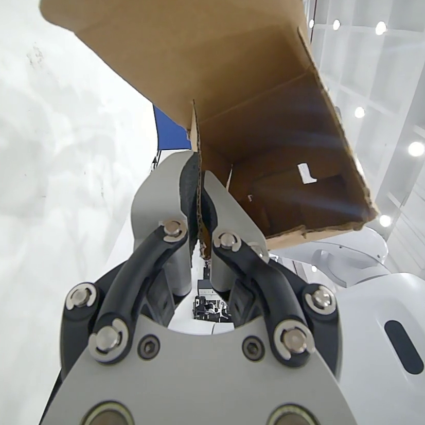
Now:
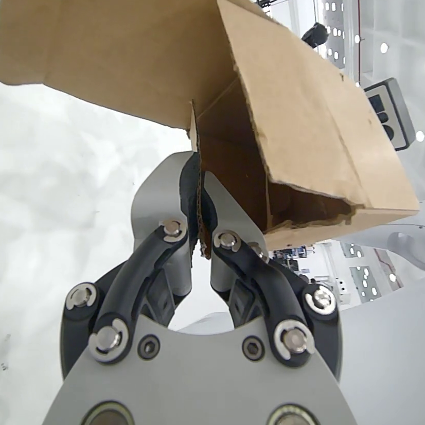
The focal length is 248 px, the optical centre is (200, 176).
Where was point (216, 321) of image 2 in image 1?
hidden
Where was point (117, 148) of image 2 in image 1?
[74, 130]
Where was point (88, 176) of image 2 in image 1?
[40, 154]
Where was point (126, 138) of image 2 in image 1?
[85, 122]
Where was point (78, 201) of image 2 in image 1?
[25, 180]
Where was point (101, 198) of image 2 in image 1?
[49, 180]
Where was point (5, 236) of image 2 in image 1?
out of view
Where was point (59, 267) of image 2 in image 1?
out of view
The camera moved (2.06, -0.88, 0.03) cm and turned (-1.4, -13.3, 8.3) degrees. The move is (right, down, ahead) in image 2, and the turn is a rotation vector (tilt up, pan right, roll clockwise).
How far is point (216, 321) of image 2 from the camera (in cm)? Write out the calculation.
Match in image 1: hidden, so can't triangulate
Depth: about 43.4 cm
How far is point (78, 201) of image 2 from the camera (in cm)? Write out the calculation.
Match in image 1: (25, 180)
Lens distortion: too large to triangulate
Depth: about 24.2 cm
